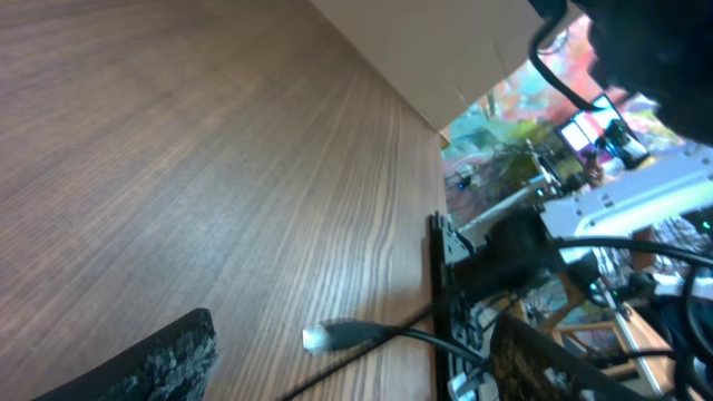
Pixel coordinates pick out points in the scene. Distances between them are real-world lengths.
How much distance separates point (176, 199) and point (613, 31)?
302 millimetres

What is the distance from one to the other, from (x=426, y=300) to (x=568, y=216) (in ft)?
0.658

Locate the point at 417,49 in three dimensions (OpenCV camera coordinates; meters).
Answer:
(0.141, -0.356, 0.844)

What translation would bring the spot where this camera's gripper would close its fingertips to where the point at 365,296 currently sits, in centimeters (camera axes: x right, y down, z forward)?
(1.1, 7.1, 30.2)

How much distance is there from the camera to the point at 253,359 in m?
0.269

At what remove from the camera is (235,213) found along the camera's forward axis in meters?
0.331

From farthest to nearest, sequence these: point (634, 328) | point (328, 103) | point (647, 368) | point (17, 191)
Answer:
point (634, 328)
point (647, 368)
point (328, 103)
point (17, 191)

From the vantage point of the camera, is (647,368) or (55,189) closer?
(55,189)

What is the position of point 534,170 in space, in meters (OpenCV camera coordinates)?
(1.230, -0.213, 2.501)

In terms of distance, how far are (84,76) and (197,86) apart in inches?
4.28

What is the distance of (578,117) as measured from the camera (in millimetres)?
2397

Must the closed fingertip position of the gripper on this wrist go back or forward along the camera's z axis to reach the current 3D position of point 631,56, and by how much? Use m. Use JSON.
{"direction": "forward", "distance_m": 0.045}

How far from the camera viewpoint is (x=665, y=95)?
143 mm

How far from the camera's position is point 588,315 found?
7.430 ft

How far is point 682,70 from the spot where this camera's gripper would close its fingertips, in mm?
160

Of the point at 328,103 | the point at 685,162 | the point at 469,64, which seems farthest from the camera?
the point at 469,64

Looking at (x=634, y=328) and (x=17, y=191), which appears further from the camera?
(x=634, y=328)

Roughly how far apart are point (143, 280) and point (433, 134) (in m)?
0.796

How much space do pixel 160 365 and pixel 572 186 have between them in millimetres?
2635

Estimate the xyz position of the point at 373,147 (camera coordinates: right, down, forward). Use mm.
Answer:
(28, -93, 620)

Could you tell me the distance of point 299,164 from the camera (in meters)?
0.443

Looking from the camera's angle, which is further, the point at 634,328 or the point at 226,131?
the point at 634,328

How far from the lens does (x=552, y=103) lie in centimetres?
240.1

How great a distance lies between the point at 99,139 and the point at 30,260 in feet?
0.355

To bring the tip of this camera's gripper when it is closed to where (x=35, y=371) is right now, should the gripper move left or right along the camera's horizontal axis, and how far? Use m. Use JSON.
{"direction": "left", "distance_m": 0.164}

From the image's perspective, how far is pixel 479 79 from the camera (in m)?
0.862

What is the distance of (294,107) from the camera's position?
510 millimetres
